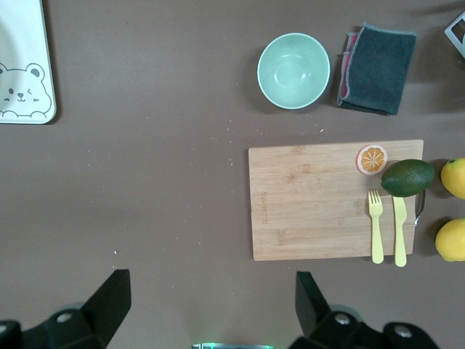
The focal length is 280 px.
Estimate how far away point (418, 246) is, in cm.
58.6
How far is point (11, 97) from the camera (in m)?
0.536
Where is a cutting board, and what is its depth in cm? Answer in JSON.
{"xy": [309, 189], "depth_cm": 54.9}
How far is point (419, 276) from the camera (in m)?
0.601
